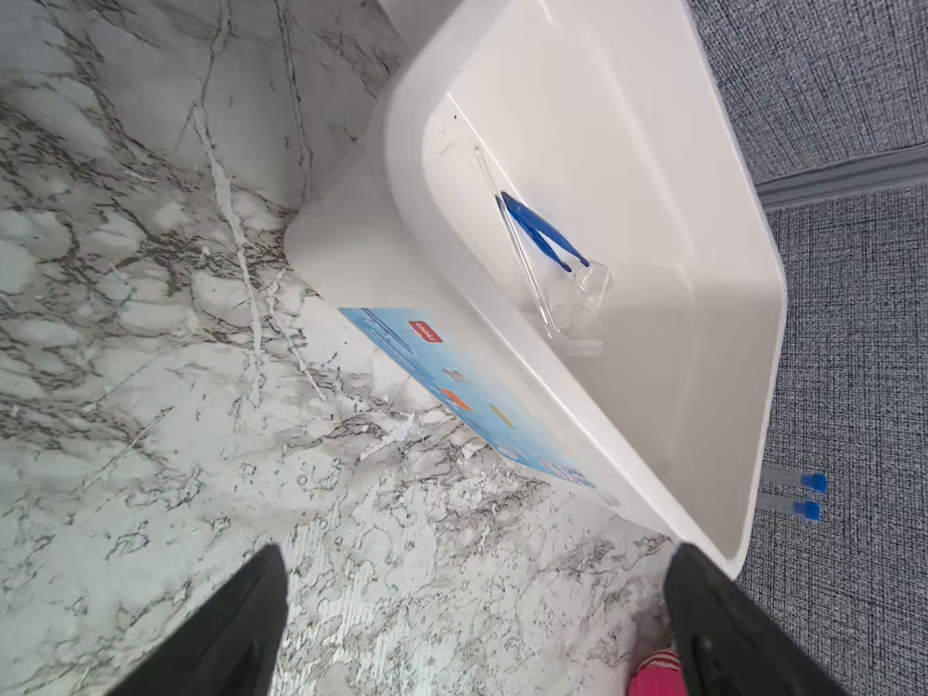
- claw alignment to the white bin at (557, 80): 2 inches to the right, 3 inches up.
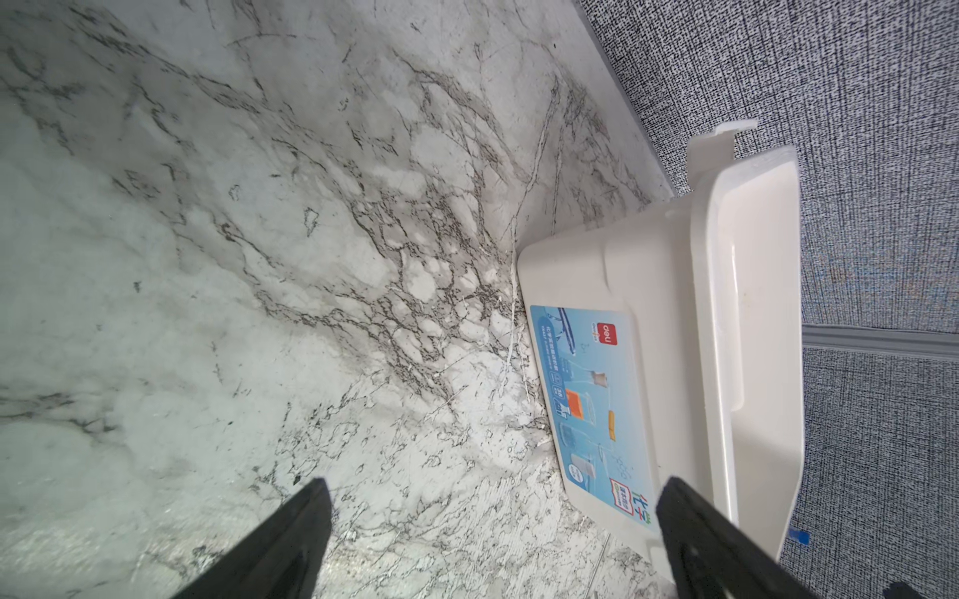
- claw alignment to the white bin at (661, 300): 4 inches to the right, 0 inches up.
